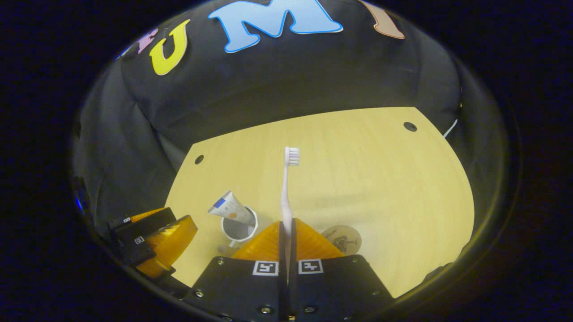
Q1. Give a pixel on a light wooden desk, and its distance along the optical axis in m. If something is missing from the image, reply "null".
A1. <349, 170>, 0.35 m

Q2. Range to the surface at <295, 169>? Round it.
A2. about 0.40 m

Q3. Please compute the straight-line distance between the surface at <292, 143> and the surface at <203, 120>. Round it.
A3. about 0.43 m

Q4. Can you tell how far the white toothbrush is from the camera? Round it. If something is missing from the image, reply "null".
A4. about 0.15 m

Q5. Point to the round wooden coaster, then give the depth in m. If something is missing from the image, reply "null".
A5. <343, 238>, 0.25 m

